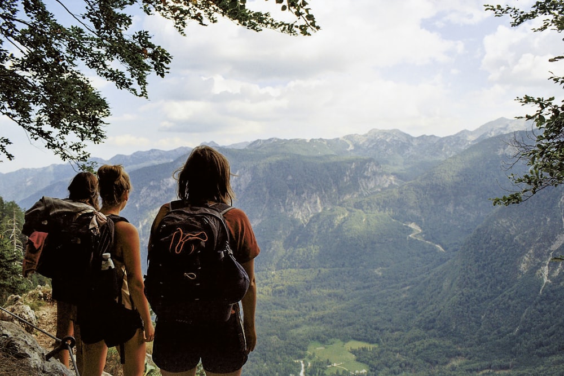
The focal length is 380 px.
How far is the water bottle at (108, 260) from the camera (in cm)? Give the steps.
Edges: (107, 252), (107, 270)
Real span ≈ 14.5 cm
Span in pixels = 270 − 252 = 18 px
Depth = focal length × real span / span in pixels = 380 × 14.5 / 18 = 306.1 cm
